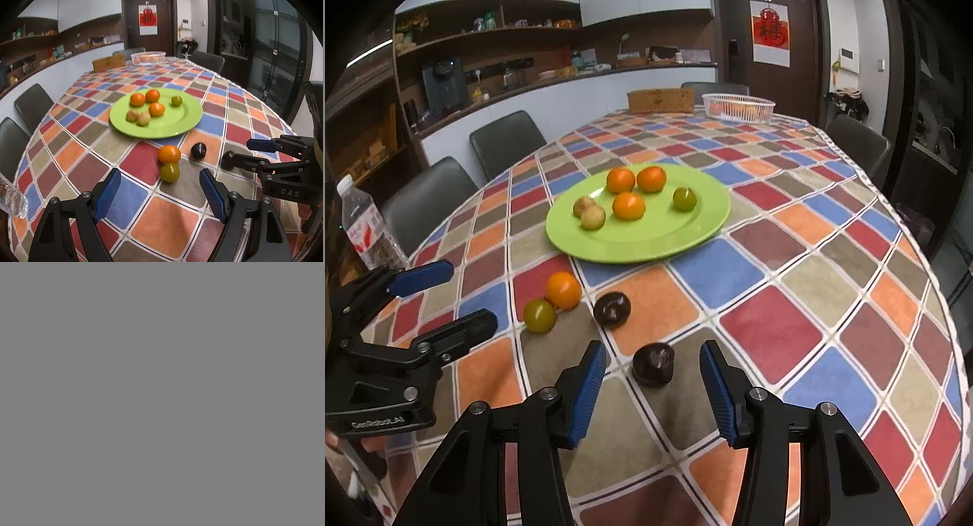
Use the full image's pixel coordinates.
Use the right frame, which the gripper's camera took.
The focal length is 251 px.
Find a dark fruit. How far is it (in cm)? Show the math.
Pixel: (653, 364)
Opposite edges: (631, 364), (673, 366)
Size in pixels = √((673 − 631)² + (366 − 364)²) = 42 px
Real size ≈ 2.6 cm
Depth = focal length × real size / size in pixels = 251 × 2.6 / 42 = 15.5 cm
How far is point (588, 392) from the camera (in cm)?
8.4
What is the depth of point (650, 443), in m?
0.130
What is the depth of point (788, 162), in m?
0.402
